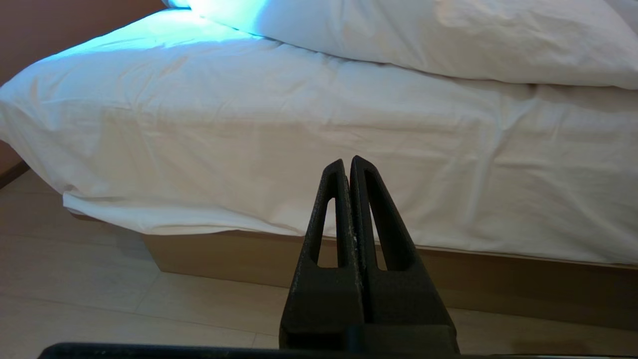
<question>Depth order question: does the spot at pixel (388,75) come after the spot at pixel (216,58) going away from the camera?
A) No
B) Yes</question>
<answer>A</answer>
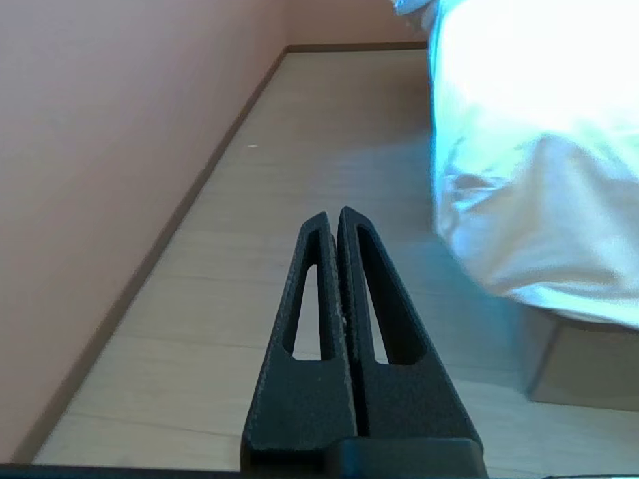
<question>Depth order question: does the spot at pixel (78,139) come after the spot at pixel (209,327) going away from the camera?
A) No
B) Yes</question>
<answer>A</answer>
